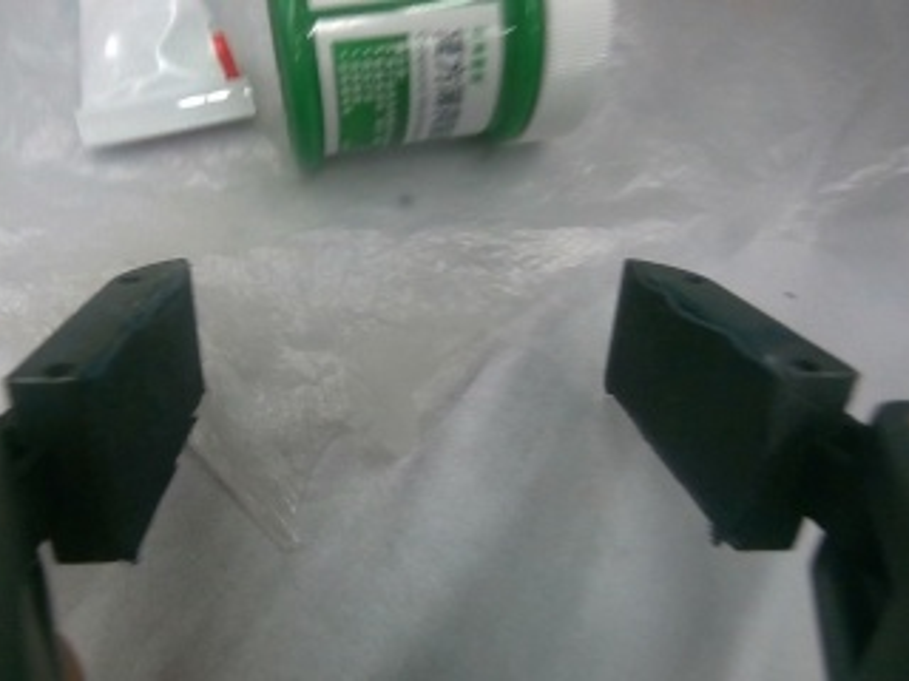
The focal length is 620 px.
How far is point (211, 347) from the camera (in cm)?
10.6
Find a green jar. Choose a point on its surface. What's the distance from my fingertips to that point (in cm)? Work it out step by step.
Where the fingertips would meet: pixel (402, 314), depth ≈ 10.8 cm
Green jar: pixel (407, 72), depth ≈ 10.0 cm
Ahead = object depth - fingertip depth = 10.0 - 10.8 = -0.8 cm
Right of the fingertips ≈ 0.0 cm
Down from the fingertips ≈ -3.9 cm
Straight-line distance = sqrt(ahead^2 + right^2 + down^2) = sqrt((-0.8)^2 + 0.0^2 + (-3.9)^2) = 4.0 cm
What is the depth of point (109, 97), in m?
0.124
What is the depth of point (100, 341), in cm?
6.8
